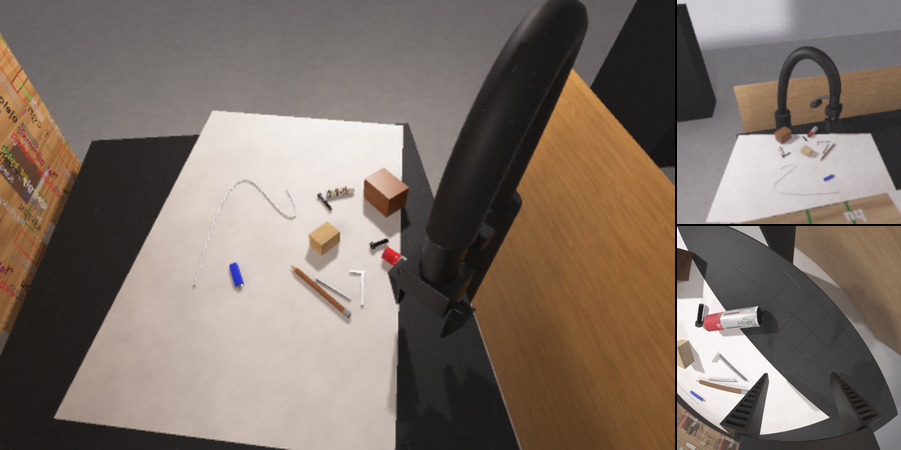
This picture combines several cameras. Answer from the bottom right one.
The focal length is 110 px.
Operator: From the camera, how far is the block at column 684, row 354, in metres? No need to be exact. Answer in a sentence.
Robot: Looking through the camera, the block at column 684, row 354 is about 0.12 metres away.
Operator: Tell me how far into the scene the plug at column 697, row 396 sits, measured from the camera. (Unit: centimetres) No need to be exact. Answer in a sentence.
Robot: From where the picture was taken, the plug at column 697, row 396 is about 18 centimetres away.
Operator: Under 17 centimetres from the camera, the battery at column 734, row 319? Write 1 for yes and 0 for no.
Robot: 1
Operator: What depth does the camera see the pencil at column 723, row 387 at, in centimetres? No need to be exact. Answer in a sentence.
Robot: The pencil at column 723, row 387 lies at roughly 15 centimetres from the camera.
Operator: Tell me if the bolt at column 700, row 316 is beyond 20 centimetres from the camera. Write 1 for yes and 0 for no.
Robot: 0
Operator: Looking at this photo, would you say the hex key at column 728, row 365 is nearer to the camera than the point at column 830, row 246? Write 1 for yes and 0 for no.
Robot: 1
